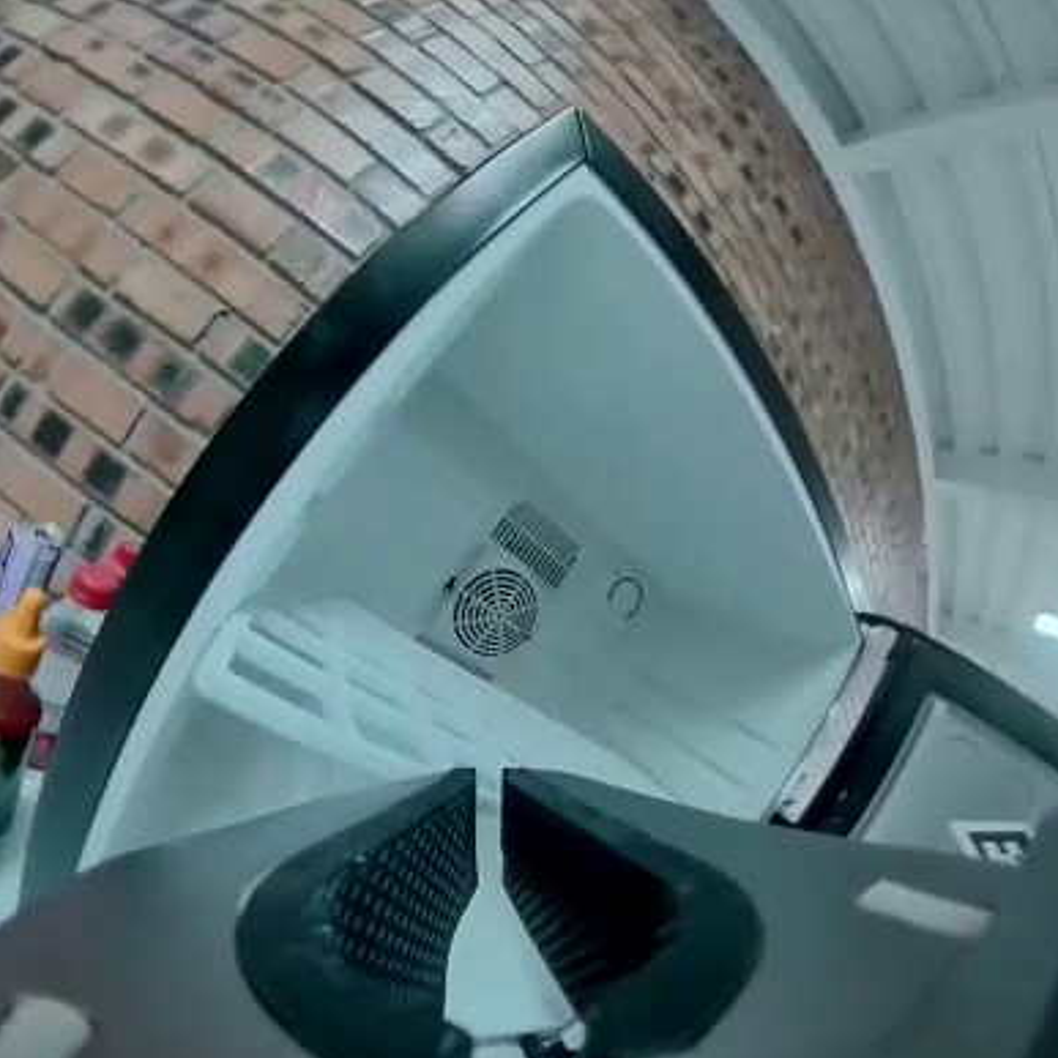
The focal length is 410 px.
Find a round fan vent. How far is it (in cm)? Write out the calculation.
Position in the image: (490, 613)
Opposite edges: (454, 623), (536, 600)
Span in pixels = √((536 - 454)² + (623 - 600)²) = 85 px
Physical span ≈ 7.7 cm
Depth = focal length × physical span / span in pixels = 410 × 7.7 / 85 = 37.1 cm
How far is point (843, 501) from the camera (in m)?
0.877
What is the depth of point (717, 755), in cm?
30.4
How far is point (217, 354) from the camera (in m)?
0.341
